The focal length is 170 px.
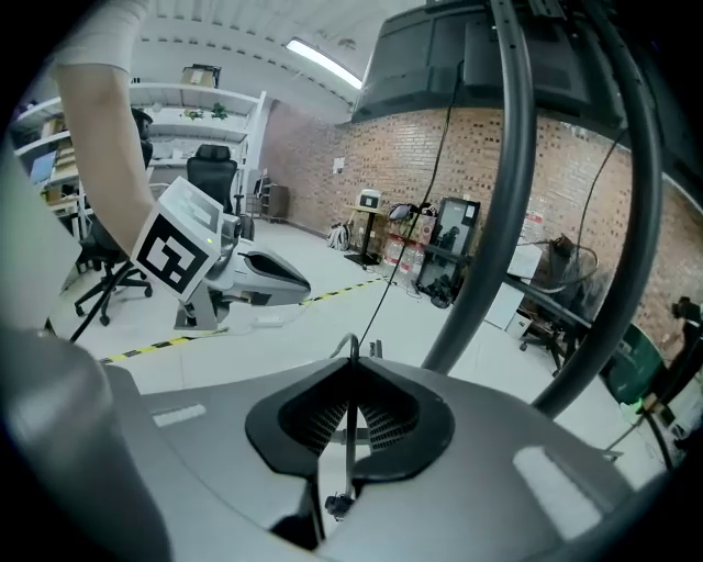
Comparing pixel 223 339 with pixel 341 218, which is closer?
pixel 223 339

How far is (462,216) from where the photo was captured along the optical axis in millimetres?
1378

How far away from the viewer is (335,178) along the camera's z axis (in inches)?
116.72

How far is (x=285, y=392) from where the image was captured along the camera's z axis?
0.205 feet

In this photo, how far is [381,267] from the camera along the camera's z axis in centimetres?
211.5

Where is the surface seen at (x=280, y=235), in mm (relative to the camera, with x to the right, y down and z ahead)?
(-1475, -850, 3116)

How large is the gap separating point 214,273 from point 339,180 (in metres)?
3.344

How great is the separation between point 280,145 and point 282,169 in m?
1.009

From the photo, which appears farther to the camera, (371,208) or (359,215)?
(359,215)

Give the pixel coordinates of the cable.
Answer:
(349, 461)

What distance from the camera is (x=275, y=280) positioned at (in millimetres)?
178

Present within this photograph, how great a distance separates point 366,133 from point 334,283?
8.865ft

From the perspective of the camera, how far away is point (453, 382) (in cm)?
6.6

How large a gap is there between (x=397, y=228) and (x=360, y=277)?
0.719 metres

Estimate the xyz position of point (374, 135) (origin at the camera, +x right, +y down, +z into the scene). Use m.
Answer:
(0.330, -2.364, 2.247)

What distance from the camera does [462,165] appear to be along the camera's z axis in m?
1.554

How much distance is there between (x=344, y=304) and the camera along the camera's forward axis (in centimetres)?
123.4

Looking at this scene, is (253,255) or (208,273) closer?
(208,273)
